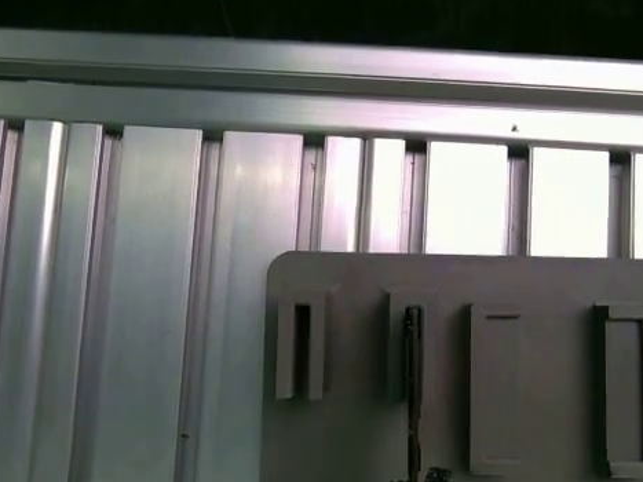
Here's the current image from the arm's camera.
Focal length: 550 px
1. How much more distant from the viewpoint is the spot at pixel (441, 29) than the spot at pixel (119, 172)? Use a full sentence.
The additional distance from the camera to the spot at pixel (441, 29), beyond the spot at pixel (119, 172), is 79.0cm.
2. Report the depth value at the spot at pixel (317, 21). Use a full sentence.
In this image, the depth of the spot at pixel (317, 21) is roughly 102.3cm.
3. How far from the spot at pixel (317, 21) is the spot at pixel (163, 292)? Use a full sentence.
Measured point to point, the spot at pixel (163, 292) and the spot at pixel (317, 21) are 92.2cm apart.
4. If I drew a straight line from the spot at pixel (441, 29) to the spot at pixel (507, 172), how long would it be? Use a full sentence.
The distance from the spot at pixel (441, 29) to the spot at pixel (507, 172) is 89.2cm.
